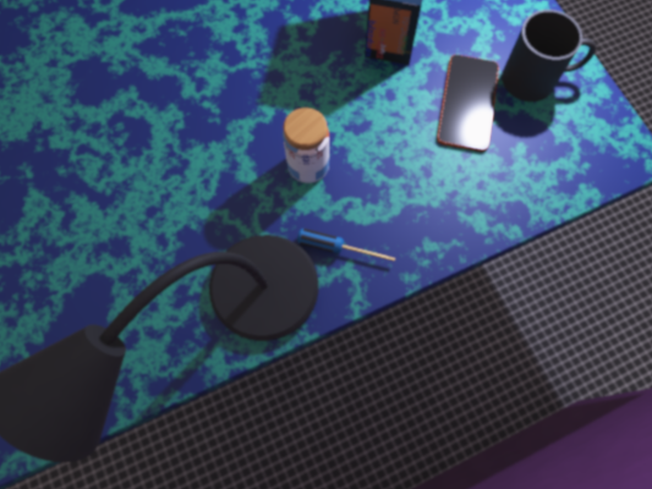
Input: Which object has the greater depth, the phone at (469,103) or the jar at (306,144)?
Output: the phone
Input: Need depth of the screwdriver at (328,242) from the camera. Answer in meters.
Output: ~0.752 meters
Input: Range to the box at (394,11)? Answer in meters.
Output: ~0.776 meters
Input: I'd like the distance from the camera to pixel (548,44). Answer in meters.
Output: ~0.836 meters
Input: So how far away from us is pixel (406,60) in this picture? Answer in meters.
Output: ~0.864 meters
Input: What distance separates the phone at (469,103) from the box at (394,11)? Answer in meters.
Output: ~0.175 meters
